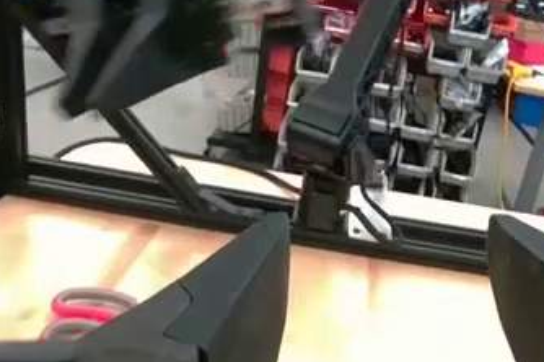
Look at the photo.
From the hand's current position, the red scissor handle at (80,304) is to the left.
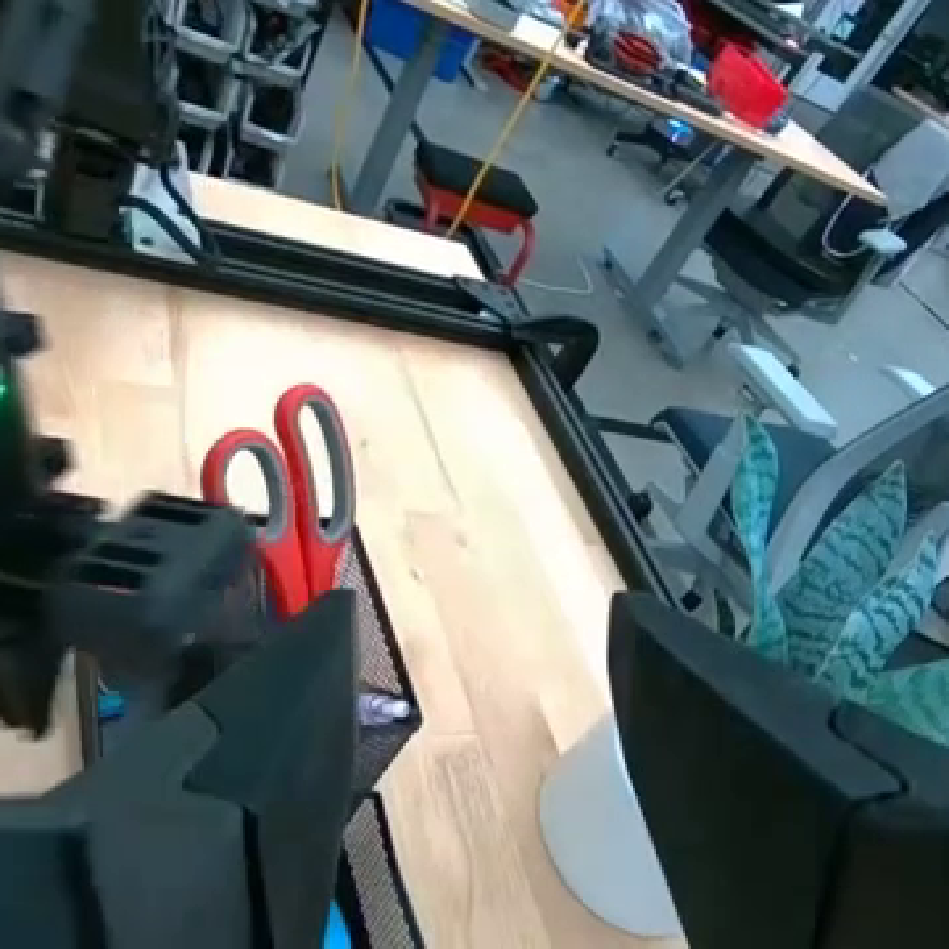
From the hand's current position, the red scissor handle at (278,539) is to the left.
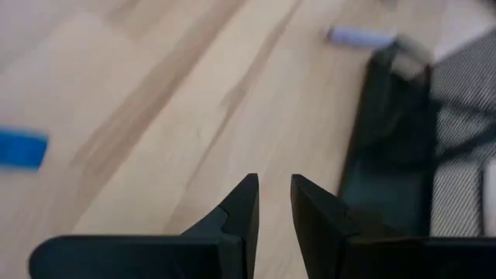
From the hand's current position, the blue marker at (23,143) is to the left.
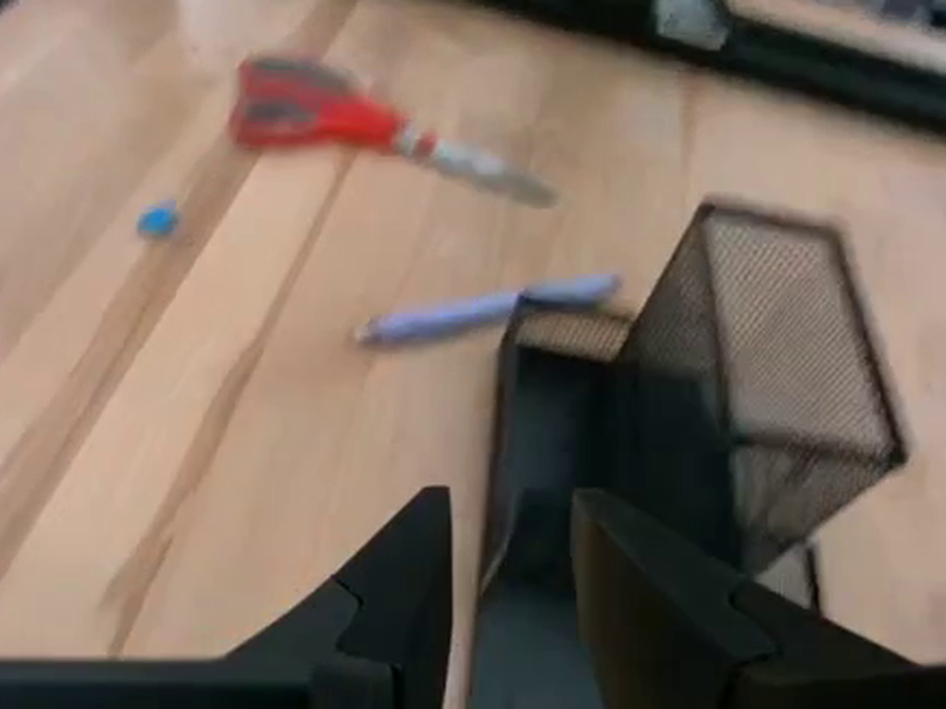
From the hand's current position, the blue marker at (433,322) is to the left.
